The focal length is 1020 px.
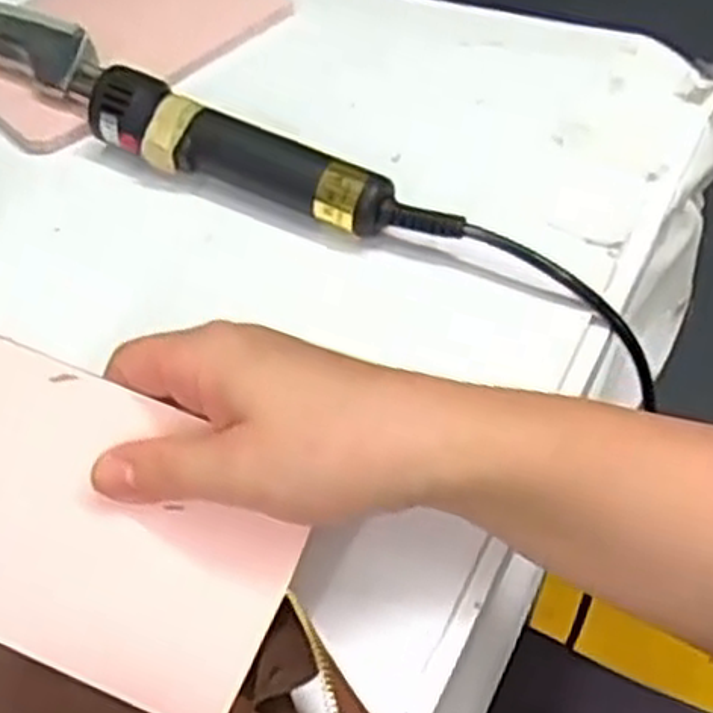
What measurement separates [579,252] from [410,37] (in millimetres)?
172

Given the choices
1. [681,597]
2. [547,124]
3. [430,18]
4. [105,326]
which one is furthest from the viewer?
[430,18]

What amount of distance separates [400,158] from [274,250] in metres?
0.083

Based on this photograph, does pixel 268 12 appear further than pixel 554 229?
Yes

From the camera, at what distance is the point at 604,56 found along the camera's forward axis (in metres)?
0.572

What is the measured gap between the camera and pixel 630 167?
0.528 meters

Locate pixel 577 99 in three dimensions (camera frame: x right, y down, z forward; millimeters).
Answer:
(111, -130, 547)

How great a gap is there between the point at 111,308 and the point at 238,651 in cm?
20.4

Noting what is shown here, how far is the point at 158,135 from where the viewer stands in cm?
50.2

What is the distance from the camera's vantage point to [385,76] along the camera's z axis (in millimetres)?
566

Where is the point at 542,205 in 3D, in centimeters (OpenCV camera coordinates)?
(8.8, -7.1, 50.4)

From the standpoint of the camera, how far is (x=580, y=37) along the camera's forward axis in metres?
0.578

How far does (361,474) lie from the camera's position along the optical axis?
323 millimetres

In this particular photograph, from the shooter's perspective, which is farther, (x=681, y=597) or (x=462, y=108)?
(x=462, y=108)

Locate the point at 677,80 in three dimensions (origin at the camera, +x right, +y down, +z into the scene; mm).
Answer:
(167, -143, 569)

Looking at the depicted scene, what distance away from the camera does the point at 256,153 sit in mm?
495

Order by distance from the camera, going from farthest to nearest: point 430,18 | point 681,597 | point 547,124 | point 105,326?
point 430,18, point 547,124, point 105,326, point 681,597

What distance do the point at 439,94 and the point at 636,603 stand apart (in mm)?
304

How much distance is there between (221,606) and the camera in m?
0.351

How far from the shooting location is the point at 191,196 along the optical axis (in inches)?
20.09

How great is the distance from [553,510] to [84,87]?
0.348m

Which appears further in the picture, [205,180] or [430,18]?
[430,18]

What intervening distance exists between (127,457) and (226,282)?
16.9 centimetres
